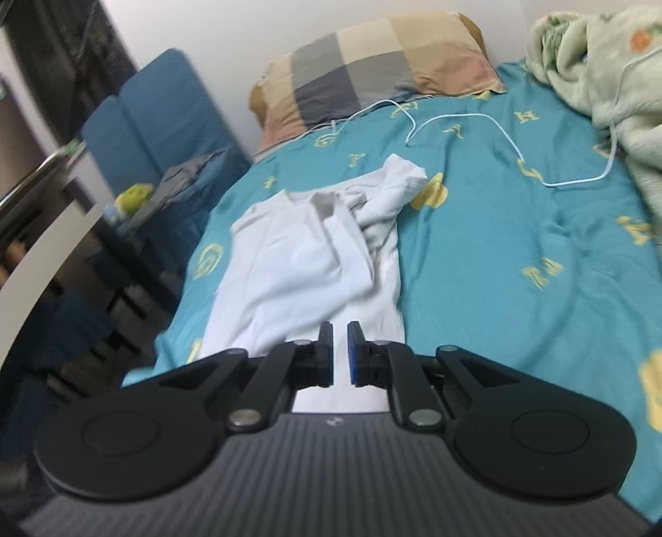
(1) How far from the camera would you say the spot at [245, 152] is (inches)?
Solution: 49.3 inches
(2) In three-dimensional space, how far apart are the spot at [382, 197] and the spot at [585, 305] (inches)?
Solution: 9.6 inches
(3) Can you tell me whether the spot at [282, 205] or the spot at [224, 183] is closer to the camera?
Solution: the spot at [282, 205]
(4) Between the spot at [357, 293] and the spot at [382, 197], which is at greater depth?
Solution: the spot at [382, 197]
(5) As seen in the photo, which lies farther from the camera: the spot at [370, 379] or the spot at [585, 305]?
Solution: the spot at [585, 305]
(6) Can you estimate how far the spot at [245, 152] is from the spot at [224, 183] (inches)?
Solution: 14.8 inches
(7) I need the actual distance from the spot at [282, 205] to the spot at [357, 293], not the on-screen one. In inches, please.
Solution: 11.2 inches
